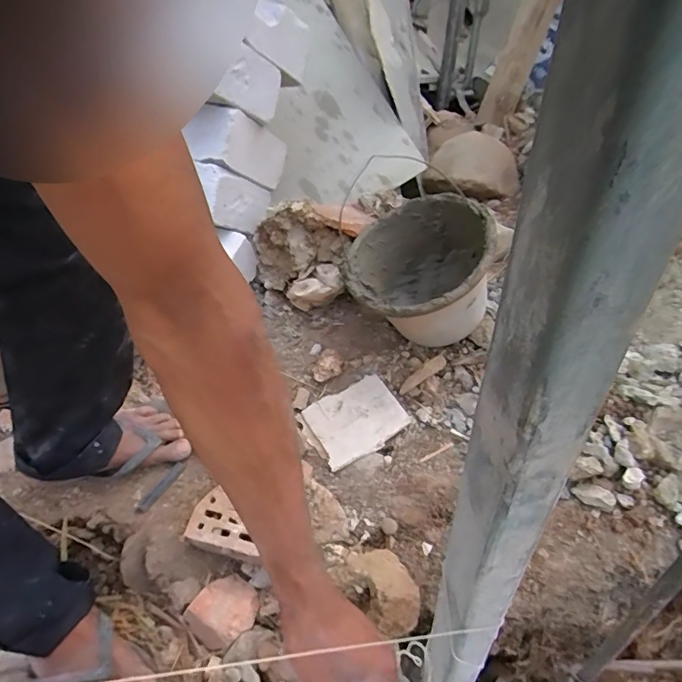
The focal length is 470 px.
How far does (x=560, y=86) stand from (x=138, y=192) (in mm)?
193

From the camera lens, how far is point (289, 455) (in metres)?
0.35

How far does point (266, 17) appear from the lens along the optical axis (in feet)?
2.60

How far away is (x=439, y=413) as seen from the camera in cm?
75.8

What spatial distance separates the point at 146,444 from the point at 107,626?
0.24 meters

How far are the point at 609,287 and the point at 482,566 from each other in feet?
0.44

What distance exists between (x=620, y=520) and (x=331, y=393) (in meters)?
0.45

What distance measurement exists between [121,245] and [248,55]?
2.214 ft

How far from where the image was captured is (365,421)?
0.76 metres

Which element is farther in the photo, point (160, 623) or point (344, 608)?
point (160, 623)

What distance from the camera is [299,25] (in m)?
0.84

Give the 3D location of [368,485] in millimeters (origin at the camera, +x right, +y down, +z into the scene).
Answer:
(42, 217, 702)

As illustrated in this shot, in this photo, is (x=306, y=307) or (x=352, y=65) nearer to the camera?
(x=306, y=307)

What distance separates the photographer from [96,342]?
0.53 m

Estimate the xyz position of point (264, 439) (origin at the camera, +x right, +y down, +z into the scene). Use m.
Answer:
(-0.054, 0.069, 0.329)

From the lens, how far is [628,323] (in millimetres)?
107

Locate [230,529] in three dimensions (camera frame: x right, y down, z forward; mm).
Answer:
(-149, 254, 629)

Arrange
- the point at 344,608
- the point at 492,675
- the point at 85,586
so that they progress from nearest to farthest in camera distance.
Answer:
the point at 344,608, the point at 85,586, the point at 492,675

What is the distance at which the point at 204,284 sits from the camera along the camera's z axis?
28.1cm

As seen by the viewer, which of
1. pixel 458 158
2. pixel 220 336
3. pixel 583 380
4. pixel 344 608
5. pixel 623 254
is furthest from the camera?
pixel 458 158

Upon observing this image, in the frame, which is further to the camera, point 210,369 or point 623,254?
point 210,369

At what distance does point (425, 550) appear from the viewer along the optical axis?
0.63m

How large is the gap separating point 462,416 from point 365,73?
31.39 inches
